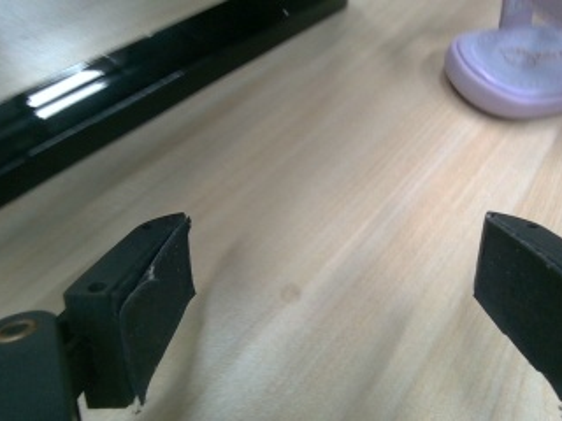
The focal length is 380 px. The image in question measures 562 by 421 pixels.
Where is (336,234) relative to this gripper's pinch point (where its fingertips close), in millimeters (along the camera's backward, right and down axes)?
(-18, 5, 1)

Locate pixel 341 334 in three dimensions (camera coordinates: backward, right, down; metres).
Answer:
(-0.113, 0.018, 0.037)

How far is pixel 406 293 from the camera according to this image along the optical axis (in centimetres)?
12.1

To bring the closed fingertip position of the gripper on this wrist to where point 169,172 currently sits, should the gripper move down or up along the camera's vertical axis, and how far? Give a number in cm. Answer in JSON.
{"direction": "up", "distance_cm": 2.1}

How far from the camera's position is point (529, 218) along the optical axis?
0.142 meters

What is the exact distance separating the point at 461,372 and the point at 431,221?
0.052 metres

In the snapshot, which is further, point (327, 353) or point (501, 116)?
point (501, 116)

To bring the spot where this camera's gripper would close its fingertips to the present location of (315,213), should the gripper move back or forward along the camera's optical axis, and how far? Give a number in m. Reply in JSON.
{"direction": "forward", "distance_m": 0.021}

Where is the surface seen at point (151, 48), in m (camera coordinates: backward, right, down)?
(-0.153, -0.051, -0.064)

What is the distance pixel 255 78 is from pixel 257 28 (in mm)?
22

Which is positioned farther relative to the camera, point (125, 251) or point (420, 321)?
point (420, 321)

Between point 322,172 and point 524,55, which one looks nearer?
point 322,172

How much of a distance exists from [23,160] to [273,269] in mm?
85

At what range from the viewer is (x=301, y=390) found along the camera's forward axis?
0.341ft

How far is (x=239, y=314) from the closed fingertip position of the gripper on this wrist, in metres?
0.035

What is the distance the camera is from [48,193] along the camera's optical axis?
128 mm

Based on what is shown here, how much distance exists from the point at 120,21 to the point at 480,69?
0.540 ft

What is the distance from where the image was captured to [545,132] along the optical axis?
169 mm

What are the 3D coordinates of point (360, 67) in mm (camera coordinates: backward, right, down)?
(-179, 38, -68)

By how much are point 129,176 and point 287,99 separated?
72 mm

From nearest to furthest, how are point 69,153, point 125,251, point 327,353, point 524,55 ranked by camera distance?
point 125,251
point 327,353
point 69,153
point 524,55

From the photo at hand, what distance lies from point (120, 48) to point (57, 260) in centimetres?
8.5

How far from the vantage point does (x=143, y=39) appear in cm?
15.4

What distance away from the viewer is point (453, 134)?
0.162 meters

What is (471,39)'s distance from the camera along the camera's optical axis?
173 mm

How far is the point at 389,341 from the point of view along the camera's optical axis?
113mm

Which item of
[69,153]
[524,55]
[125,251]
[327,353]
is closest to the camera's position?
[125,251]
